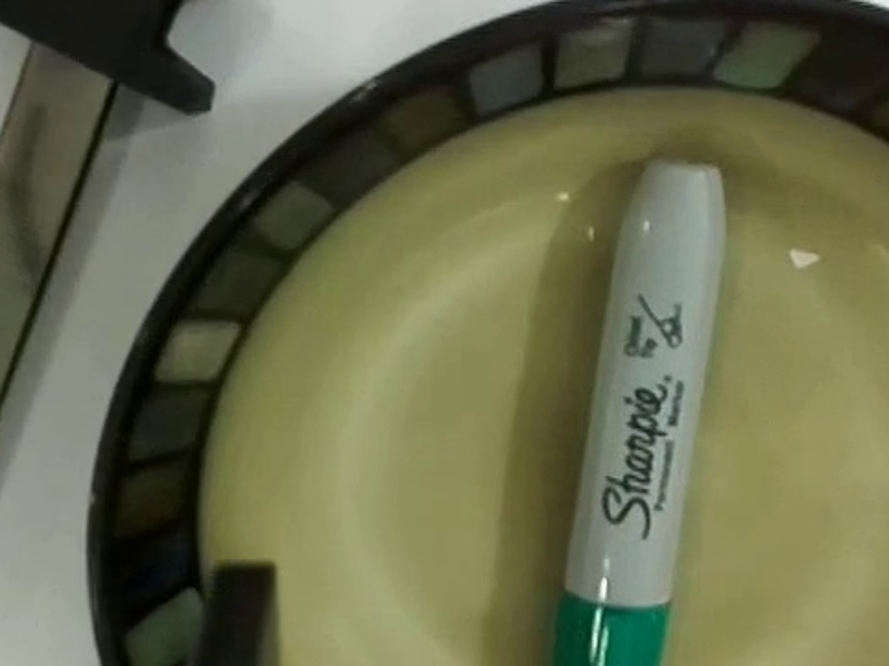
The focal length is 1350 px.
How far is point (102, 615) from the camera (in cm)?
22.7
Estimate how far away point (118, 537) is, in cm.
22.8
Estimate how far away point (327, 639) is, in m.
0.27
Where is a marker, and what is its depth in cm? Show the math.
Pixel: (672, 237)
Edge pixels: (580, 479), (686, 496)
Span in the image = √((686 - 580)² + (496 - 479)²) = 107 px
True span ≈ 1.9 cm
Distance = focal length × true span / span in the image = 1350 × 1.9 / 107 = 24.0 cm
